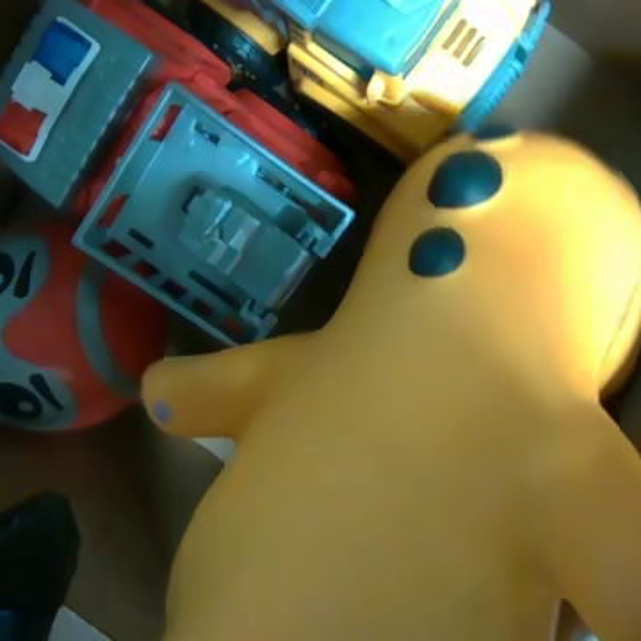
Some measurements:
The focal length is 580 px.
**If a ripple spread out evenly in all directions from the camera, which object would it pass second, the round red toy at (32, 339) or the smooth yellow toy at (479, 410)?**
the round red toy

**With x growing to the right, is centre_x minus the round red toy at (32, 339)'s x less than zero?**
no

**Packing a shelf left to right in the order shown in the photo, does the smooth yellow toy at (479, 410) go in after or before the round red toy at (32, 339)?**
after

